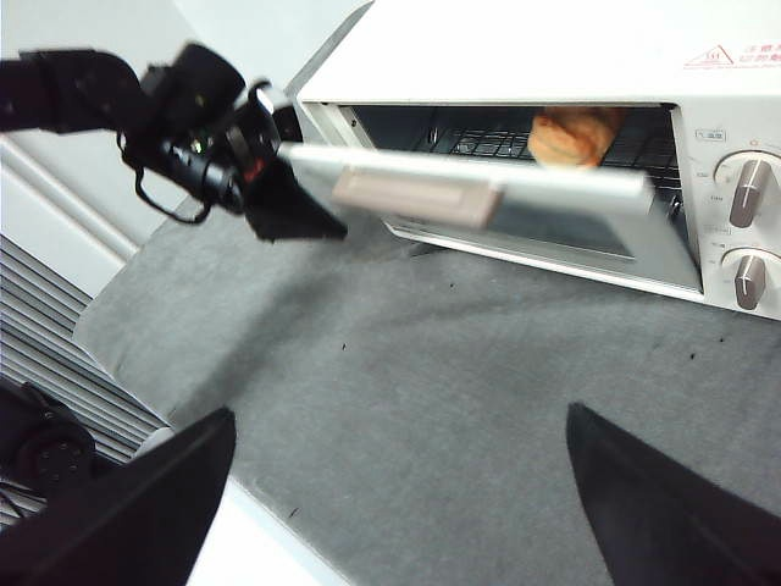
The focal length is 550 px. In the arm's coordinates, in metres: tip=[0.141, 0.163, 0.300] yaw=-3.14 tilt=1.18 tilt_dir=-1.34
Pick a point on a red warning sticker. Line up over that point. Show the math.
Red warning sticker: pixel (763, 54)
Going straight down, the gripper lands: below the picture
Error right in the picture ≈ 0.142 m
Error up in the picture ≈ 0.185 m
Picture right, in the arm's axes = (cos(yaw), sin(yaw)) = (cos(-3.14), sin(-3.14)) = (-1.000, -0.002)
Picture up, in the arm's axes = (-sin(yaw), cos(yaw)) = (0.002, -1.000)
Move = error right × picture right + error up × picture up = 0.142 × (-1.000, -0.002) + 0.185 × (0.002, -1.000) = (-0.142, -0.185) m
Target = tip + move = (0.141, 0.163) + (-0.142, -0.185) = (-0.001, -0.022) m
Length of the move = √((-0.142)² + (-0.185)²) = 0.233 m
Already lined up (within 0.02 m)? 0.233 ≥ 0.02, so no
